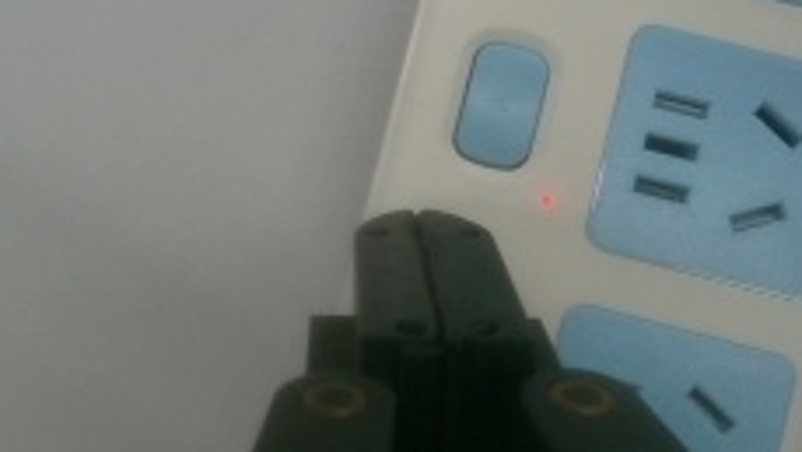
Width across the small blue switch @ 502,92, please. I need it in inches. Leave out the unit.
0.4
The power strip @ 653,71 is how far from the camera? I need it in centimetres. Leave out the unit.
11.1
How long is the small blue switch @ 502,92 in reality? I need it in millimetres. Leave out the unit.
18
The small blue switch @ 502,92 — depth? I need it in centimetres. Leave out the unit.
11.2
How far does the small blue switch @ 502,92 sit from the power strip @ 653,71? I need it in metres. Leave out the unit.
0.022
